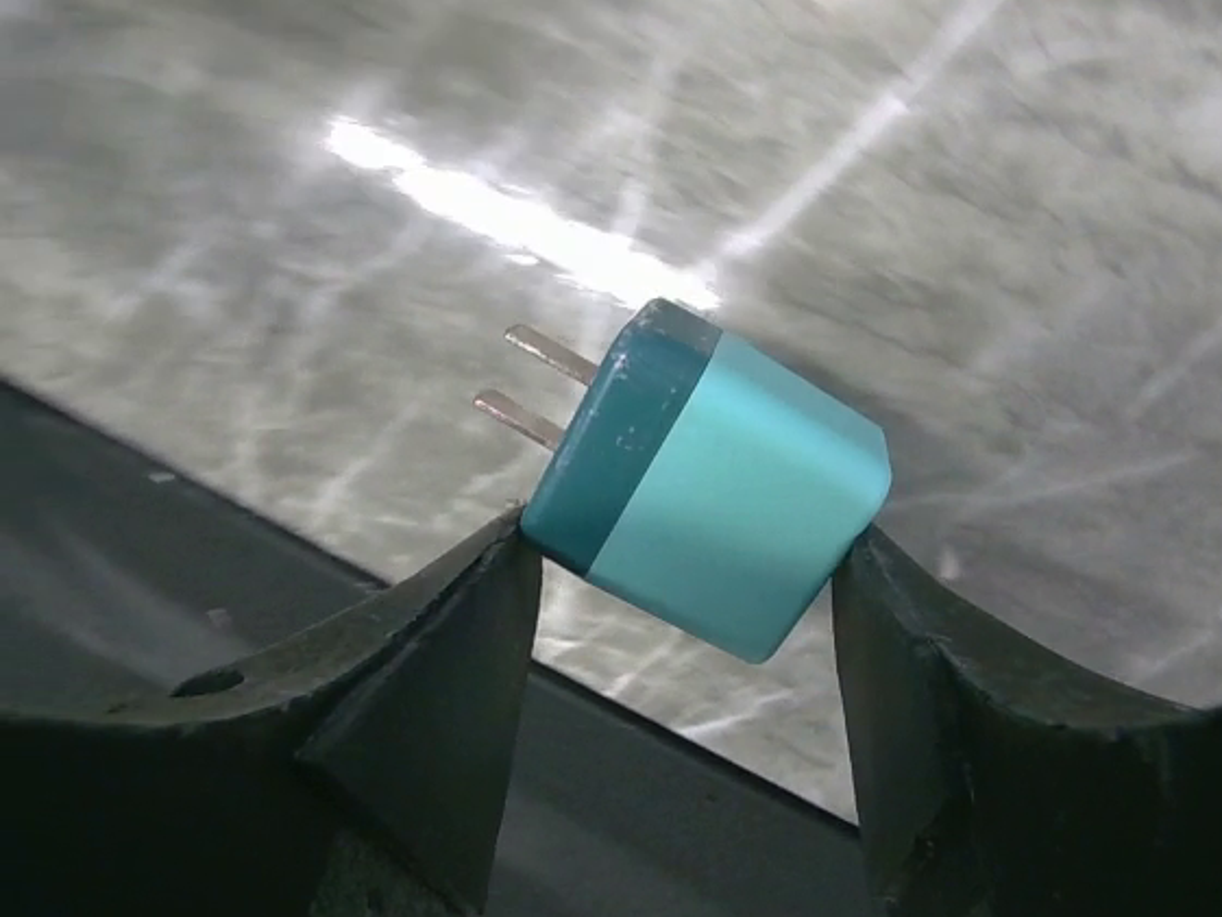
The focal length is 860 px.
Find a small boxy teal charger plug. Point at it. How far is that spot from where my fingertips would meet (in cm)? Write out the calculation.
Where the fingertips would meet: pixel (682, 530), depth ~ 14.9 cm
Small boxy teal charger plug: pixel (709, 488), depth ~ 12.3 cm
Forward = object depth - fingertip depth = 12.3 - 14.9 = -2.6 cm
Right of the fingertips ~ 0.5 cm
Down from the fingertips ~ -0.9 cm
Total distance = sqrt(forward**2 + right**2 + down**2) = sqrt((-2.6)**2 + 0.5**2 + (-0.9)**2) = 2.8 cm
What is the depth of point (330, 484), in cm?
21.8
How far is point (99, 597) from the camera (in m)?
0.244
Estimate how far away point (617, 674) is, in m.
0.215
